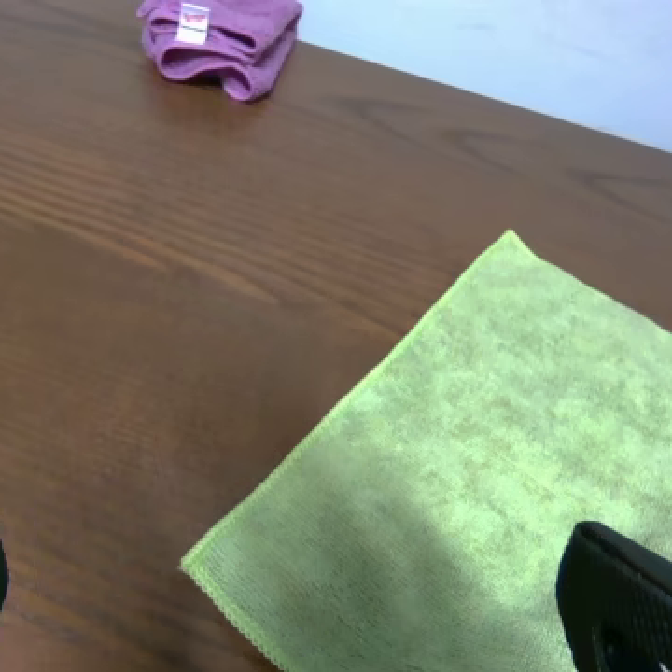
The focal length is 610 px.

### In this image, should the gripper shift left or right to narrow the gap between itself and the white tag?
left

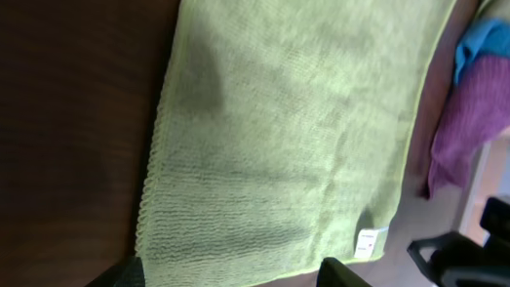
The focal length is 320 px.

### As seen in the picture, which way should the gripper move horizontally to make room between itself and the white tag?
left

